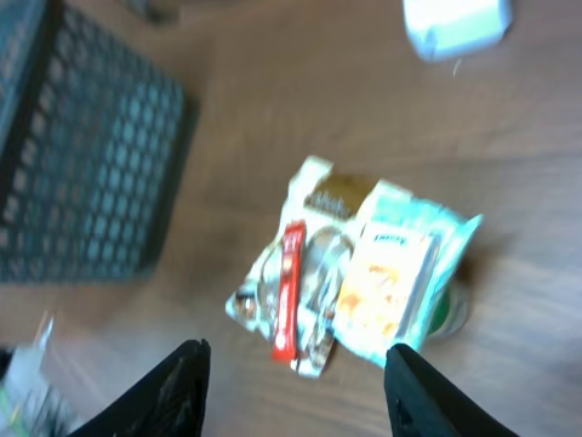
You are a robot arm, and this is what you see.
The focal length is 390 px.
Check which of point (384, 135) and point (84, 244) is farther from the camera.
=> point (84, 244)
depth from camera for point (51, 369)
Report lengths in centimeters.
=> 83.9
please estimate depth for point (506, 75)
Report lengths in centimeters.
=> 38.0
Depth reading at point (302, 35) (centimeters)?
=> 57.7
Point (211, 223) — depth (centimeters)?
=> 61.2
